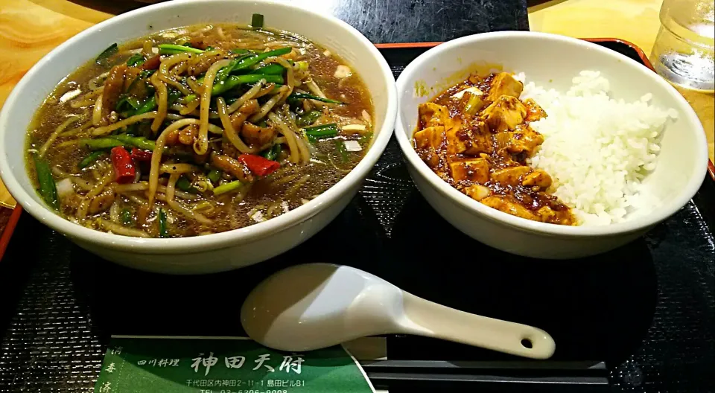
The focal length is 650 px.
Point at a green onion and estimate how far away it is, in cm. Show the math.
Position in the image: (243, 80)
Edge pixels: (211, 91), (281, 76)
Size in pixels = sqrt((281 - 211)**2 + (91 - 76)**2) = 72 px
True size ~ 3.9 cm
Depth = focal length * true size / size in pixels = 650 * 3.9 / 72 = 35.2 cm
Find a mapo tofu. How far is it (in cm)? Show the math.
Position in the image: (489, 147)
Edge pixels: (442, 93), (561, 224)
Size in pixels = sqrt((561 - 442)**2 + (224 - 93)**2) = 177 px
True size ~ 10.9 cm
Depth = focal length * true size / size in pixels = 650 * 10.9 / 177 = 40.0 cm
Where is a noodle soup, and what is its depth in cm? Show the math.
Position in the image: (199, 132)
Edge pixels: (29, 158), (372, 105)
Size in pixels = sqrt((372 - 29)**2 + (158 - 105)**2) = 347 px
True size ~ 18.8 cm
Depth = focal length * true size / size in pixels = 650 * 18.8 / 347 = 35.2 cm
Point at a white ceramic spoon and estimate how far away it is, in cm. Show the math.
Position in the image: (368, 312)
Edge pixels: (245, 301), (551, 339)
Size in pixels = sqrt((551 - 245)**2 + (339 - 301)**2) = 308 px
True size ~ 15.4 cm
Depth = focal length * true size / size in pixels = 650 * 15.4 / 308 = 32.5 cm
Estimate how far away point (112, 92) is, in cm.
35.6
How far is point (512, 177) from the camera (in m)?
0.39
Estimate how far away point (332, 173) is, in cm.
35.3
